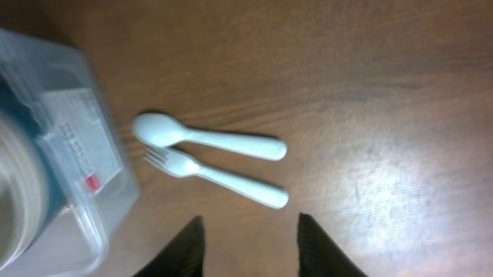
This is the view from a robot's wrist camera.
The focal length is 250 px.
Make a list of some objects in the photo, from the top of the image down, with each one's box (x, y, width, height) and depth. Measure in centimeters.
clear plastic container: [0, 29, 139, 248], 18.4 cm
white plastic spoon: [133, 113, 154, 47], 25.5 cm
white plastic fork: [144, 148, 145, 61], 26.5 cm

